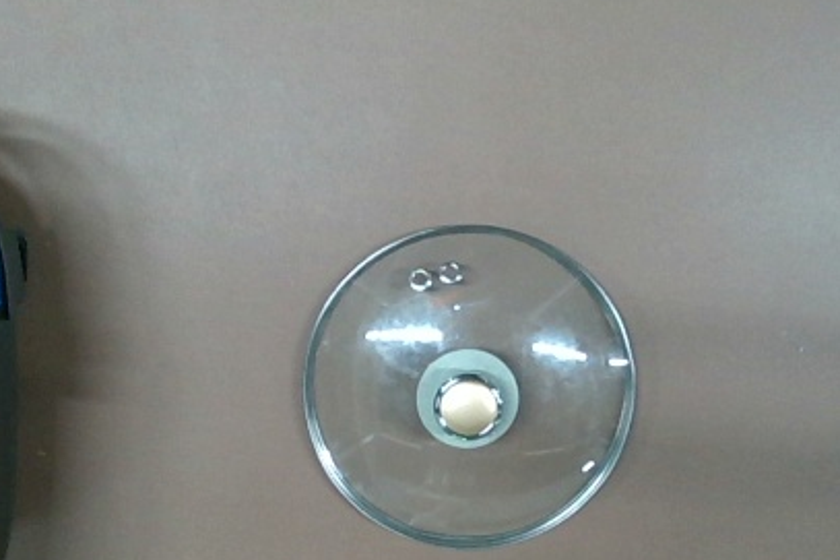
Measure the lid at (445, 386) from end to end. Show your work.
Real size ≈ 24.3 cm
Edges: (304, 386), (634, 386)
Size in the image = 634 - 304 = 330 px
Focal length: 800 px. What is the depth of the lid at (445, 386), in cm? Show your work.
Distance = focal length · real size / size in the image = 800 · 24.3 / 330 = 58.9 cm
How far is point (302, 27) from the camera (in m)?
0.554
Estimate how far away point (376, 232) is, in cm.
57.6
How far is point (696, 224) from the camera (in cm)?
56.5
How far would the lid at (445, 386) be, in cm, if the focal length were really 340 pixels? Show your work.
Distance = focal length · real size / size in the image = 340 · 24.3 / 330 = 25.0 cm
